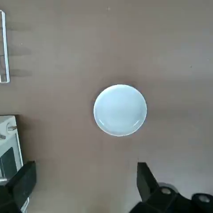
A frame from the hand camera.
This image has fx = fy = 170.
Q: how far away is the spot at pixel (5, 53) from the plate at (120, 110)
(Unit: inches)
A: 17.4 inches
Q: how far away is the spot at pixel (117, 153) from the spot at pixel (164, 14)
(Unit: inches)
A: 20.0 inches
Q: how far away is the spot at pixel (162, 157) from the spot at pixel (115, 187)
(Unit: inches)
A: 8.7 inches
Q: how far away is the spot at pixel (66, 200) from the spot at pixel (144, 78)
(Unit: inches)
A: 22.9 inches
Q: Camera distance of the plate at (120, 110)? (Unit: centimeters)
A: 62.0 centimeters
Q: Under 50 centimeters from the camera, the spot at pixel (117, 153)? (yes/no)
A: no
